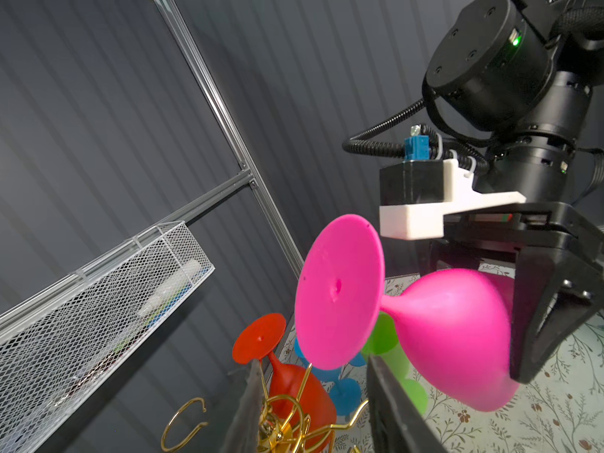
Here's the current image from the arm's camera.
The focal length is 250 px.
Operator: Distance of pixel x=235, y=403 from the lens, in mm?
Robot: 72 millimeters
Operator: Distance of pixel x=174, y=435 from the lens, in mm?
Robot: 505 millimeters
Operator: Distance of pixel x=559, y=332 from the lens, in mm?
Robot: 151 millimeters
Operator: Distance of pixel x=445, y=410 from the lens, in mm?
Robot: 430 millimeters
Operator: Distance of pixel x=197, y=36 from the lens, in mm?
Robot: 733 millimeters
Operator: Distance of pixel x=93, y=432 from the lens, in mm?
Robot: 412 millimeters
Operator: Distance of pixel x=533, y=353 from the lens, in mm?
Robot: 148 millimeters
